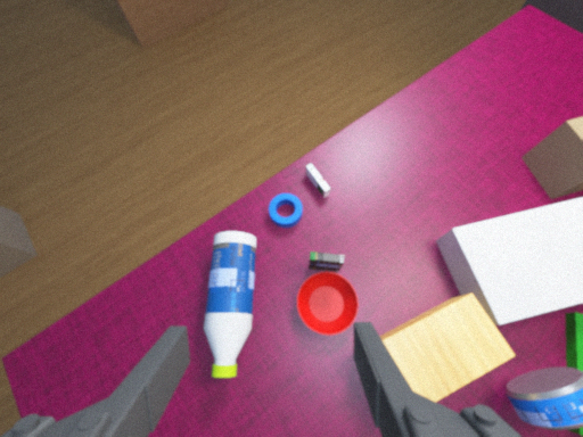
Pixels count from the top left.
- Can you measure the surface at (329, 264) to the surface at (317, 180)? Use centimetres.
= 14.7
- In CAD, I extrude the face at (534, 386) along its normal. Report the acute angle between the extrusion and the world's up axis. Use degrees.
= 90
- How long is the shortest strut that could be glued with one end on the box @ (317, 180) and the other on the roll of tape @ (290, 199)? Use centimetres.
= 4.2
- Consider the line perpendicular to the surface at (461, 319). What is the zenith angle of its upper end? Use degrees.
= 0
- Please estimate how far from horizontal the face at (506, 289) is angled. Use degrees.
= 0
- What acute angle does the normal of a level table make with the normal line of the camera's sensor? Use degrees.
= 23
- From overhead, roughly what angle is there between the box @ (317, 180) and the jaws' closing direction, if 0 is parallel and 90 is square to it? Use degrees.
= 60
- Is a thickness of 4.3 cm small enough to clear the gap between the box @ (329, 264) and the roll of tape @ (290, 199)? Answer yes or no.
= yes
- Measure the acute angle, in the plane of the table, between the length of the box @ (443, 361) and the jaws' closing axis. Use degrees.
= 24
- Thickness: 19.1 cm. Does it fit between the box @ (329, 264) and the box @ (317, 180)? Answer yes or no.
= no
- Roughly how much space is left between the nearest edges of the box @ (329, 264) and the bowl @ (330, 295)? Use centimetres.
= 0.6
